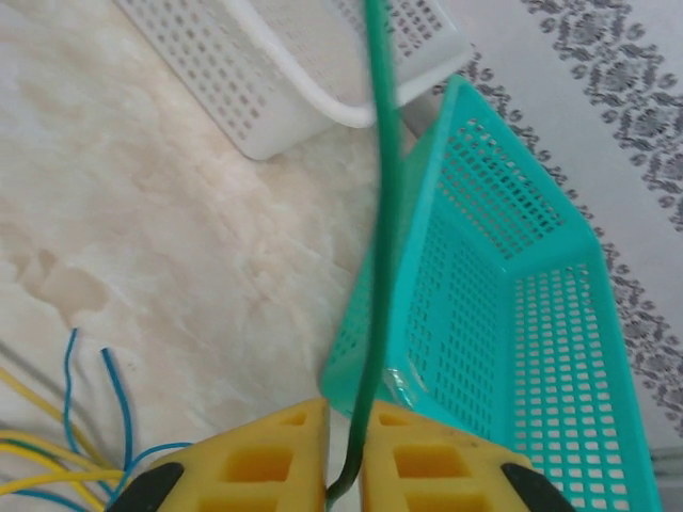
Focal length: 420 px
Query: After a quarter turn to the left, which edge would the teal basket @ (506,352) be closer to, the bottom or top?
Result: top
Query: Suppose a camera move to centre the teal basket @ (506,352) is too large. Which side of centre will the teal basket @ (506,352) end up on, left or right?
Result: left
